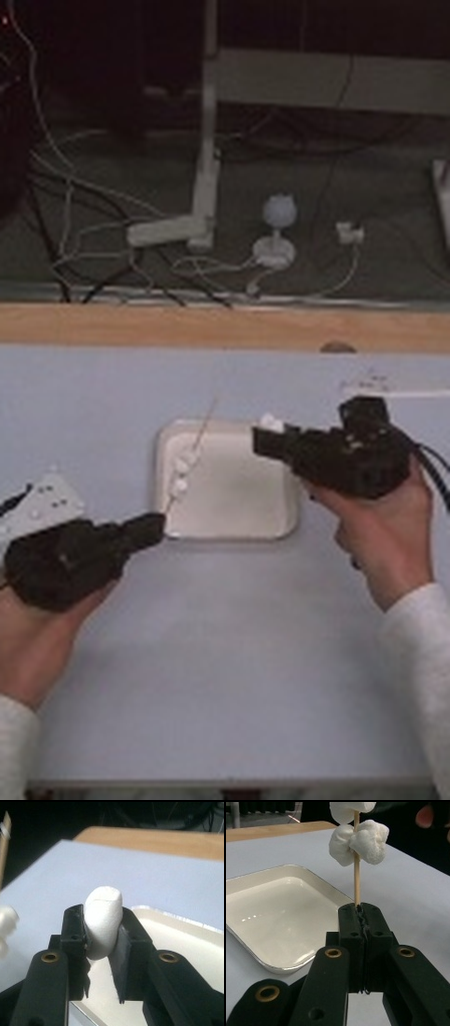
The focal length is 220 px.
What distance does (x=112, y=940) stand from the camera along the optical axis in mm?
92

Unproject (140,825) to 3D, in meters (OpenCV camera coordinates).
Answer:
(0.181, -0.593, 1.507)

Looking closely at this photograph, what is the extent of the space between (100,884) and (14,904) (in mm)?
182

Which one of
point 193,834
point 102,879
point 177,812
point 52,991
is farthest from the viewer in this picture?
point 177,812

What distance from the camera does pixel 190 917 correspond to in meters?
0.286

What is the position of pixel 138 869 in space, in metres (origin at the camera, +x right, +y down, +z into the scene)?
(0.042, -0.074, 0.380)

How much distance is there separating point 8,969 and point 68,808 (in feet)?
3.277

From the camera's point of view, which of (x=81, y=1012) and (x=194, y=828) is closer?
(x=81, y=1012)

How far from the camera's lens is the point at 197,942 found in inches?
10.17

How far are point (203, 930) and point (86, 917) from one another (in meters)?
0.194

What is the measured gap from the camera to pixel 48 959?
68 mm

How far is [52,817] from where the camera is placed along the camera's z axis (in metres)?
1.011

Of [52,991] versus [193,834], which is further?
[193,834]

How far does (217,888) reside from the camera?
30.5cm

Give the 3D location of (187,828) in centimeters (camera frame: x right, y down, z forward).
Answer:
(47.7, -55.4, 150.6)

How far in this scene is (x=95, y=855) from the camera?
1.481ft

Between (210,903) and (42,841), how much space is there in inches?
34.82

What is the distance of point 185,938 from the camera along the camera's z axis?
0.266m

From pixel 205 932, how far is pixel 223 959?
0.030 m

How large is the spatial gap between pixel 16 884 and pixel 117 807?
44.67 inches

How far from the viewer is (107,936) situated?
0.297 feet

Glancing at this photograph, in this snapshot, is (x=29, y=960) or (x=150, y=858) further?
(x=150, y=858)

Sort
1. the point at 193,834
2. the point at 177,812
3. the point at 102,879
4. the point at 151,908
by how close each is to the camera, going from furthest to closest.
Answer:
1. the point at 177,812
2. the point at 193,834
3. the point at 102,879
4. the point at 151,908
